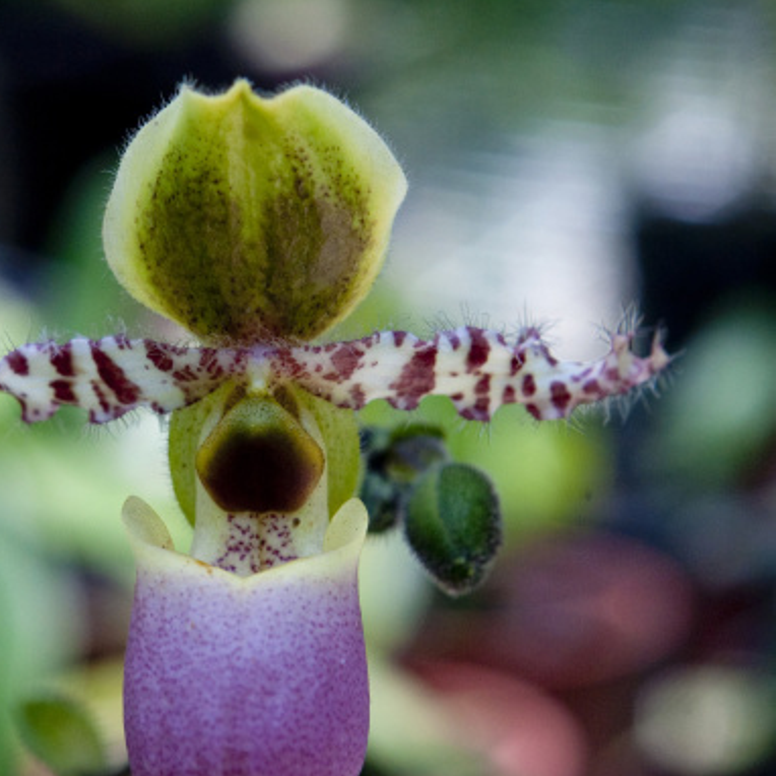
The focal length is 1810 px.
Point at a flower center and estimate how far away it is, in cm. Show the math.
Location: (261, 458)
Edges: (218, 504), (297, 409)
Size in pixels = √((297 - 218)² + (504 - 409)²) = 124 px
Physical size ≈ 1.2 cm
Distance = focal length × physical size / size in pixels = 1810 × 1.2 / 124 = 17.5 cm
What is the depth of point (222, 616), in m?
0.158
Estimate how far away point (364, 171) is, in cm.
16.2
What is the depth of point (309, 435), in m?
0.176
